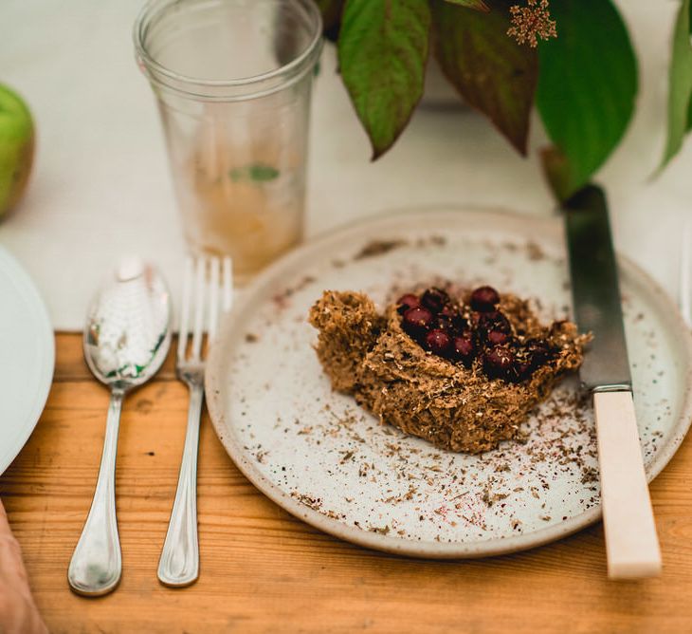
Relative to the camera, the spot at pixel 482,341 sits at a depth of 57 centimetres.
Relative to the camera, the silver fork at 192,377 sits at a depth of 60 centimetres.
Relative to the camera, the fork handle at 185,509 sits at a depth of 54 centimetres.
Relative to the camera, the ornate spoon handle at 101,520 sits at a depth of 53 centimetres.
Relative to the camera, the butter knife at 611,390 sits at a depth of 56 centimetres.
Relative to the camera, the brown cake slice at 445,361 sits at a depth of 55 centimetres.
